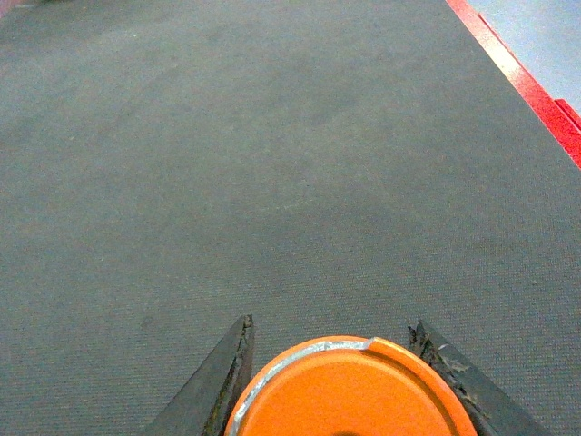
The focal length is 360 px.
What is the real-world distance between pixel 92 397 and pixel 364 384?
0.945ft

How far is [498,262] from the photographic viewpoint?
0.28 meters

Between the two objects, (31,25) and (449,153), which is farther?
(31,25)

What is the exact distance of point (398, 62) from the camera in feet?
1.74

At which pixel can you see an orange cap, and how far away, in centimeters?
[349,391], 6.6 centimeters

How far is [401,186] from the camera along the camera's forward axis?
0.36 m

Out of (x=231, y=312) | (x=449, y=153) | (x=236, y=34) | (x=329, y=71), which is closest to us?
(x=231, y=312)

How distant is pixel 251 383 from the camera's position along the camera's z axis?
2.73 inches

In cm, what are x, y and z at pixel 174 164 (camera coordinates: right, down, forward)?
(-15.6, -7.9, 46.5)

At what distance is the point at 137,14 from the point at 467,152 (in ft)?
3.31

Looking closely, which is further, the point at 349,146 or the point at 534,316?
the point at 349,146

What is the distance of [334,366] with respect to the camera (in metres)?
0.07

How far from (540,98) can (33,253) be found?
599mm

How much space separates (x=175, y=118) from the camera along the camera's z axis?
551 millimetres

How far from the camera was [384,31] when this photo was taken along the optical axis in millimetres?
611

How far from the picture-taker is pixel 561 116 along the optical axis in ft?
1.25

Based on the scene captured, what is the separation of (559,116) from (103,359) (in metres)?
0.50

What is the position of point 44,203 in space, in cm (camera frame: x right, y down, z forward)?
(-32.8, -2.9, 47.0)
